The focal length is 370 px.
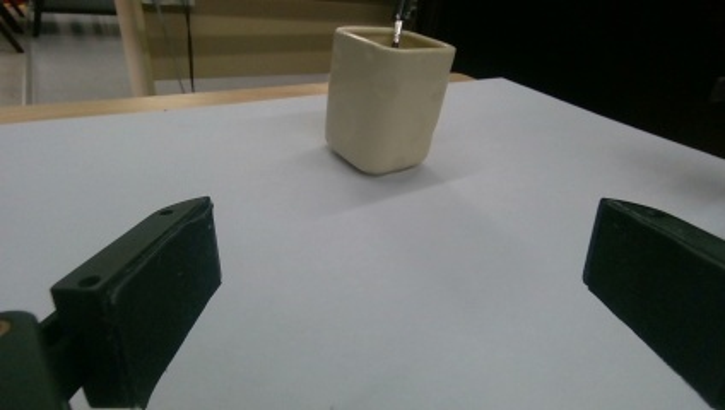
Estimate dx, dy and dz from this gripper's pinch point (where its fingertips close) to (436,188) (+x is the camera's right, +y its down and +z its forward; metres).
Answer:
(0.056, -0.016, 0.219)

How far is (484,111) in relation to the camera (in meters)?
0.523

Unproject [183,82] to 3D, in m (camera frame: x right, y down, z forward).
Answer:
(-0.712, -0.487, 1.470)

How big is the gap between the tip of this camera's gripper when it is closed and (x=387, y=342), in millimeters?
109

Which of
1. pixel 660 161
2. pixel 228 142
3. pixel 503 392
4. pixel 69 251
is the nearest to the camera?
pixel 503 392

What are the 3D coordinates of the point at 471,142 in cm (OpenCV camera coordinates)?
(12.6, -7.2, 43.0)

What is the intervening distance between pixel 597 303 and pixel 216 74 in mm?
1595

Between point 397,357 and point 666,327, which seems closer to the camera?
point 666,327

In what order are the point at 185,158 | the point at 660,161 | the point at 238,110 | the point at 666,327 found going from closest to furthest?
the point at 666,327 → the point at 185,158 → the point at 238,110 → the point at 660,161

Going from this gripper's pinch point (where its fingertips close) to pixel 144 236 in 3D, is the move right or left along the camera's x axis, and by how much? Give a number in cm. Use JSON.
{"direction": "left", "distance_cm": 5.1}

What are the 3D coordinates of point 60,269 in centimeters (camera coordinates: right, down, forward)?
(-16.6, 3.5, 20.2)

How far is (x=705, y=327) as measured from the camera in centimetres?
6.6

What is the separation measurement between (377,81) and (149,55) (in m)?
1.429

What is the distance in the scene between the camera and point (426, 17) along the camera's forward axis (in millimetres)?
1525

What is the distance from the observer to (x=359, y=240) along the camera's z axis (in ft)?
0.849

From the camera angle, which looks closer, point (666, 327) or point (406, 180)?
point (666, 327)

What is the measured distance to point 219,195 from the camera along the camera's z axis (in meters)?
0.278

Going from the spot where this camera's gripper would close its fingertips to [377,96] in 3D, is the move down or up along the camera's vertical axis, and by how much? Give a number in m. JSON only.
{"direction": "up", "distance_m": 0.085}

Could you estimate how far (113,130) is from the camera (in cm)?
33.5

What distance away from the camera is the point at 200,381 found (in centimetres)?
16.5

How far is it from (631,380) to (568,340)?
1.32 inches

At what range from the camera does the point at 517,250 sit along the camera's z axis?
27.4 centimetres

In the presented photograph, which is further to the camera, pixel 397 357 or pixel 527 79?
pixel 527 79

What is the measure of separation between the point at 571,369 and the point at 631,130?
1.586ft

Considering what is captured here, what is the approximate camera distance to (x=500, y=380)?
0.186 m

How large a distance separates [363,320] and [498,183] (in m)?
0.216

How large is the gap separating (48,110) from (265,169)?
266 millimetres
